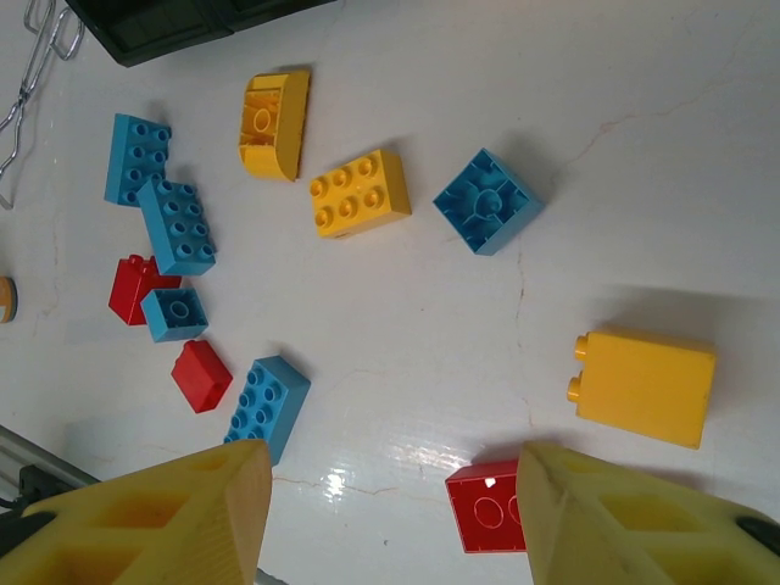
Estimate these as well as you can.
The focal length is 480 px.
Can you tell me the distance from the gripper's fingers to the upturned blue square brick @ x=488, y=201?
14.2 cm
Can you tell me the distance from the gripper's fingers to the red brick @ x=488, y=506?
12.8 cm
Can you tell me the distance from the gripper's fingers to the yellow six-stud brick @ x=357, y=193?
16.7 cm
Can you tell me the distance from the gripper's fingers to the yellow block @ x=642, y=384?
10.7 cm
